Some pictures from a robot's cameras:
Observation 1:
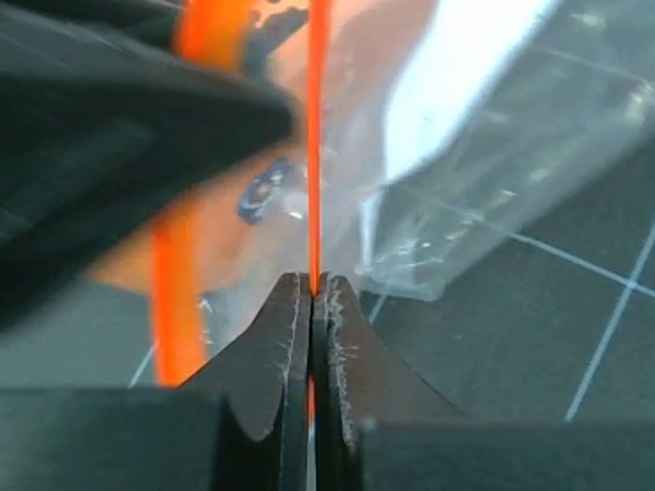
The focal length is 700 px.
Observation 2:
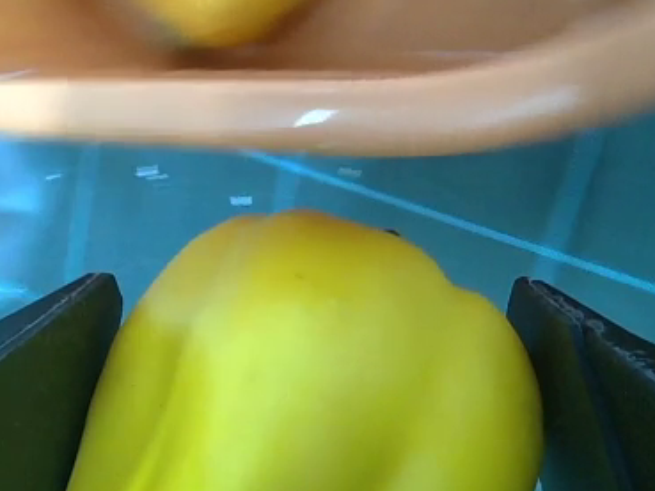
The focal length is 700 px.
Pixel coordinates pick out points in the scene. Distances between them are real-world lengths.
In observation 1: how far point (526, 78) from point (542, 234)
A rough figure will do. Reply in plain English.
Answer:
I'd say 9 cm.
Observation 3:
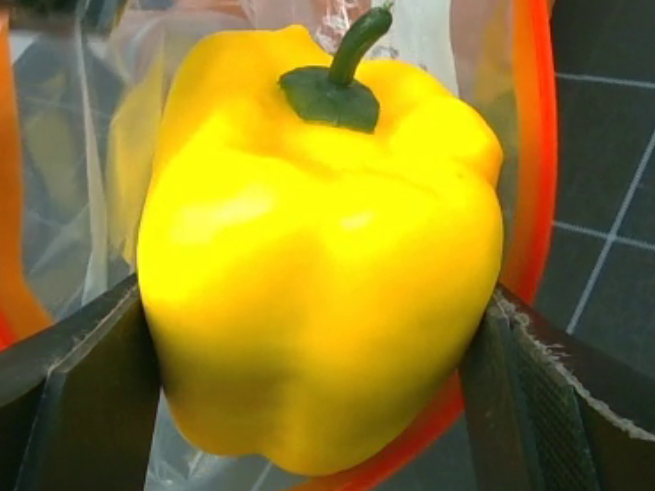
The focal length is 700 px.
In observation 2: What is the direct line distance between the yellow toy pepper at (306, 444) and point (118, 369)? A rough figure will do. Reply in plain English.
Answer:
Estimated: 4 cm.
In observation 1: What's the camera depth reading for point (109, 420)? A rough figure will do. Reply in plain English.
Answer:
Approximately 4 cm.
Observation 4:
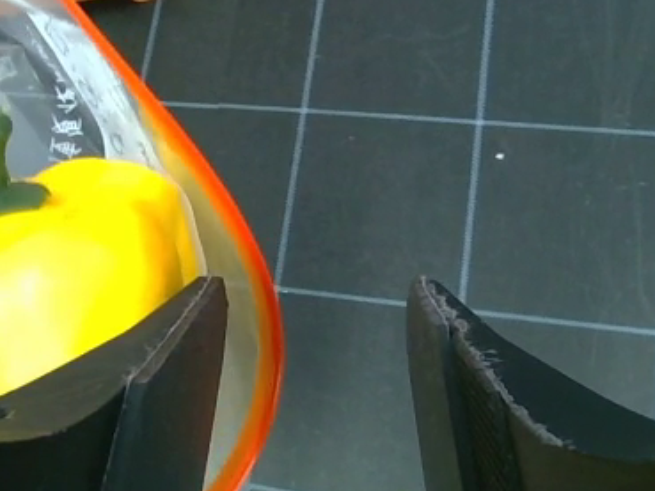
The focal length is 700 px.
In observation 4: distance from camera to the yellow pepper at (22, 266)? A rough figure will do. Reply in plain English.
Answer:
Roughly 13 cm from the viewpoint.
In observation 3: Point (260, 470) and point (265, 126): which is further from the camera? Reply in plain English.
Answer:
I'd go with point (260, 470).
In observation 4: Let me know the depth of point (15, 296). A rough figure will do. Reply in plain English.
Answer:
It's 13 cm away.
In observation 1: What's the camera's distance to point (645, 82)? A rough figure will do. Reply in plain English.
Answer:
The camera is 37 cm from point (645, 82).
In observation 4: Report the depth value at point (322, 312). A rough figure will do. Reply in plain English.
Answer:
39 cm, roughly.
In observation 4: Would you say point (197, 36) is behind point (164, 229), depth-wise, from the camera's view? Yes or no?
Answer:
yes
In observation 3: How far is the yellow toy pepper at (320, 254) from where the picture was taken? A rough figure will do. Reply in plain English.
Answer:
Close to 11 cm.
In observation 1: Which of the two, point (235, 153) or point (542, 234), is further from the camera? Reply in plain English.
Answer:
Point (542, 234) is further.
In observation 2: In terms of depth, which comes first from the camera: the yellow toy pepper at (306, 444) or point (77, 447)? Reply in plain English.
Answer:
The yellow toy pepper at (306, 444) is nearer.
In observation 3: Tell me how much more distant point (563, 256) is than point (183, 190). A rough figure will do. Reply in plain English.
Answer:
25 cm more distance.
